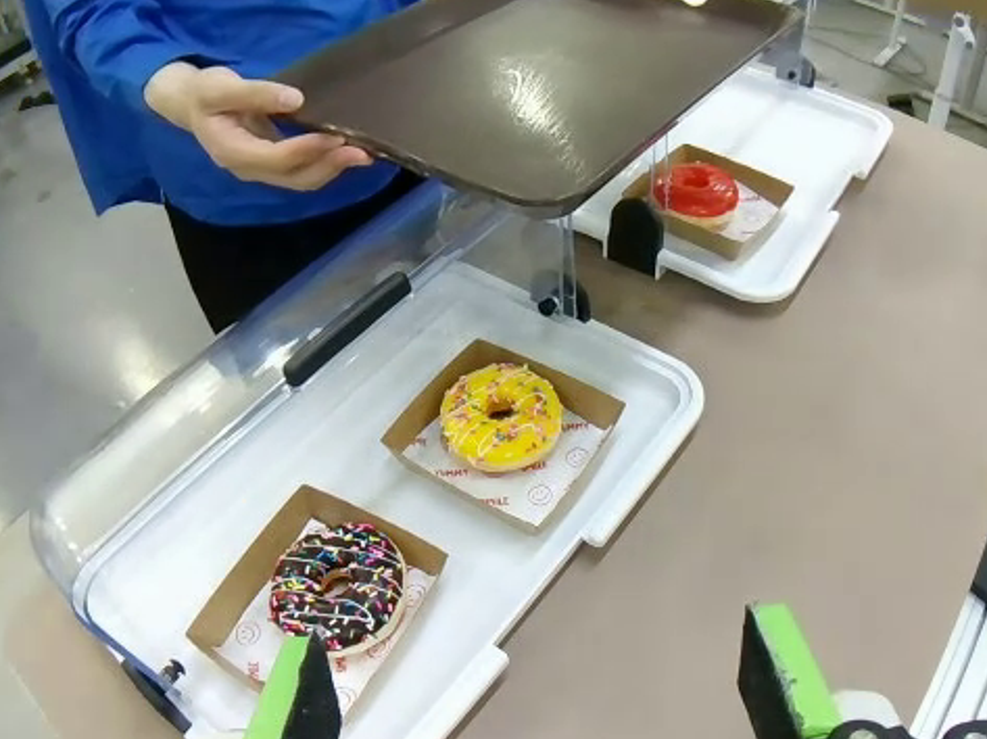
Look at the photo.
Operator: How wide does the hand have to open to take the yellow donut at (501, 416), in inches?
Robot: 3.6 in
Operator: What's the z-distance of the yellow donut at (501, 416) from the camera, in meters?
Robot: 0.580 m
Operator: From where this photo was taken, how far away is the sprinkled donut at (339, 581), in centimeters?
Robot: 47.6 cm
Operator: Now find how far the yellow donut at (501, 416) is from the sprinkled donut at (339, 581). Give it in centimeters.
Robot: 18.2 cm
